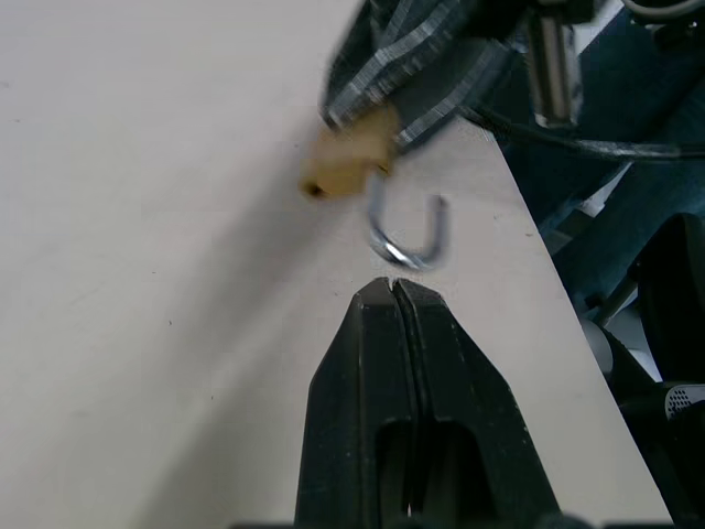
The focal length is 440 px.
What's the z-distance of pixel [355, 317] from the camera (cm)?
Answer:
roughly 7.7 centimeters
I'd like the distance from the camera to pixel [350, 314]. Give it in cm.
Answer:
roughly 7.9 centimeters
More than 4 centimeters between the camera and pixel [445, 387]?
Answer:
yes
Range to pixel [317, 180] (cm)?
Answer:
roughly 9.8 centimeters
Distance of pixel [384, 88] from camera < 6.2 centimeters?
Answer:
no
